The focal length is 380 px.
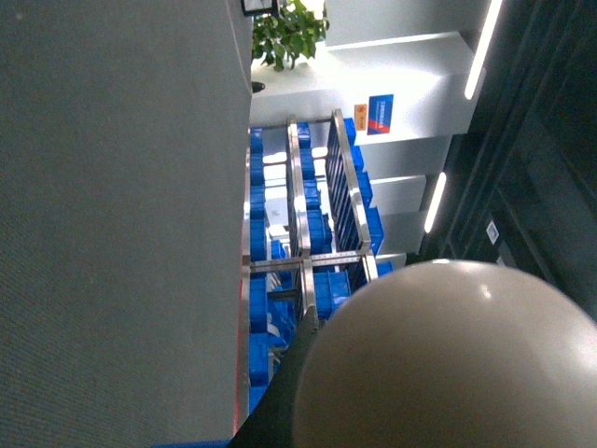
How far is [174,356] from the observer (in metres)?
0.444

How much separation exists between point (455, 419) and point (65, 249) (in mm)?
270

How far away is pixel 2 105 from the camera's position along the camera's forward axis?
0.683ft

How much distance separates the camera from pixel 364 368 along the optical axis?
2.84 inches

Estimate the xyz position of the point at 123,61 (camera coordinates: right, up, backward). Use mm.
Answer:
(-180, 168, -367)

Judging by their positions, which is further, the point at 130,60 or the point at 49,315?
the point at 130,60

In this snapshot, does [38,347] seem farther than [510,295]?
Yes

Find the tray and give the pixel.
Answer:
[198, 445]

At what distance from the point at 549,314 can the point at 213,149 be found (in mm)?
710

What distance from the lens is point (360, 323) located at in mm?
78

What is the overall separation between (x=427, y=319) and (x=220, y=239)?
68.7 cm

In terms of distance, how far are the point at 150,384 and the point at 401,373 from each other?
36.8 centimetres

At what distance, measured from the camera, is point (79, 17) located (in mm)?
293

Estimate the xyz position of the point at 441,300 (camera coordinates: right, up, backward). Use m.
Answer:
(0.027, -0.014, -0.075)

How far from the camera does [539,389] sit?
63 millimetres

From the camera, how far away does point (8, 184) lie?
209 mm

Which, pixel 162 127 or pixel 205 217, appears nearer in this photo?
pixel 162 127

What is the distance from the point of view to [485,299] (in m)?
0.074
